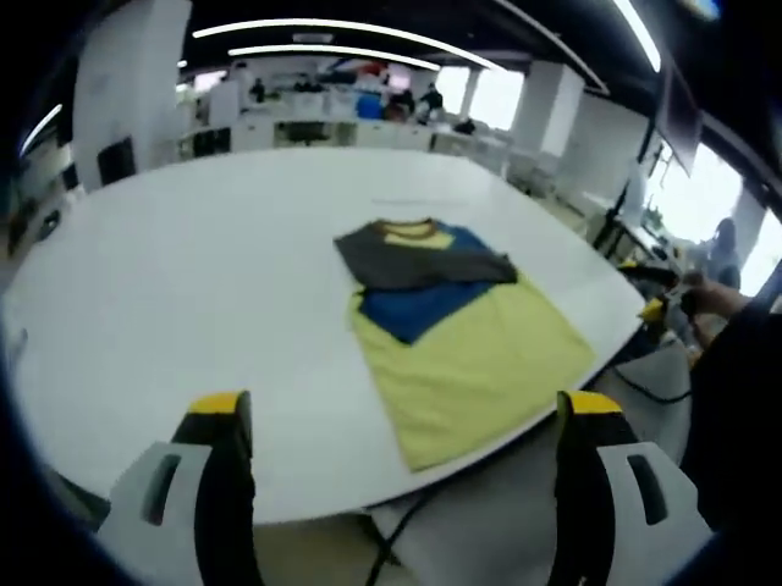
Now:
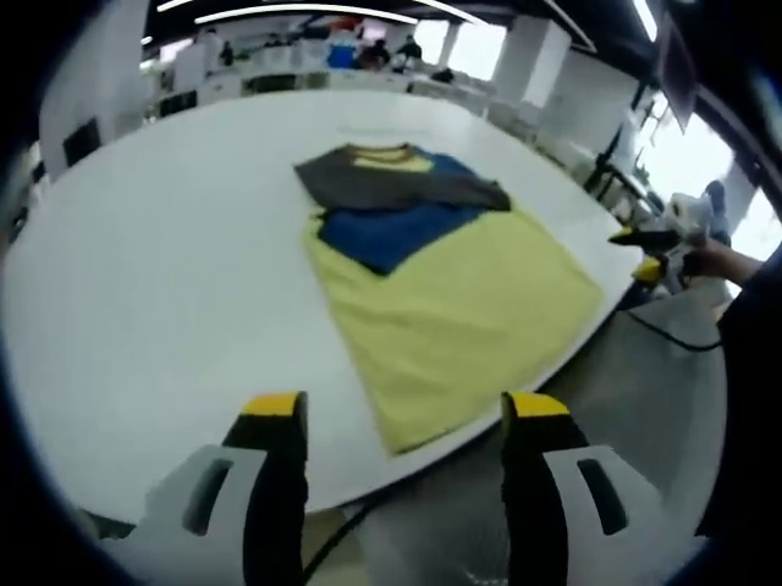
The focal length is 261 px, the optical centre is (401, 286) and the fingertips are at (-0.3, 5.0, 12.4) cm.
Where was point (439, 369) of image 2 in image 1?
[448, 415]
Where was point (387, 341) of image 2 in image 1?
[412, 395]
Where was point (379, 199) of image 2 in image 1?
[407, 279]
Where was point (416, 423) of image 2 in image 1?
[429, 451]
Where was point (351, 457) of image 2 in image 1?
[381, 471]
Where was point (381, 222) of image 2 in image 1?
[409, 300]
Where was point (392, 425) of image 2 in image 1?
[411, 452]
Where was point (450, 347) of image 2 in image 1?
[457, 400]
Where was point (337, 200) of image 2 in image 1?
[374, 280]
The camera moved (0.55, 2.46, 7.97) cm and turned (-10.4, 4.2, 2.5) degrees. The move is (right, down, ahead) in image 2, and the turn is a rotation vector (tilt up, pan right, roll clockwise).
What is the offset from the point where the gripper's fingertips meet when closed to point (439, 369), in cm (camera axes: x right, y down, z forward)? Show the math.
Match in image 1: (448, 415)
Lens distortion: too large to triangulate
Depth ~ 19.4 cm
Right of the camera ~ 2.9 cm
Down from the camera ~ 6.5 cm
From the fingertips = (right, down, depth) - fingertips = (2.9, 6.5, 19.4) - (-0.3, 5.0, 12.4) = (3.2, 1.5, 7.0) cm
Is that point where the fingertips would close? no
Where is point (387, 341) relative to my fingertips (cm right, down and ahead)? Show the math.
Match in image 1: (412, 395)
Lens distortion: small
Without the rotation = (412, 395) rotated by (10.4, -4.2, -2.5) degrees = (396, 343)
Parallax in x = 396 - 387 = 9 px, too small to triangulate
Depth ~ 20.0 cm
Right of the camera = (x - centre x) * depth / focal length = (387 - 401) * 20.0 / 261 = -1.1 cm
Down from the camera = (y - centre y) * depth / focal length = (341 - 286) * 20.0 / 261 = 4.2 cm
From the fingertips = (right, down, depth) - fingertips = (-1.1, 4.2, 20.0) - (-0.3, 5.0, 12.4) = (-0.8, -0.8, 7.6) cm
Is that point where the fingertips would close? no
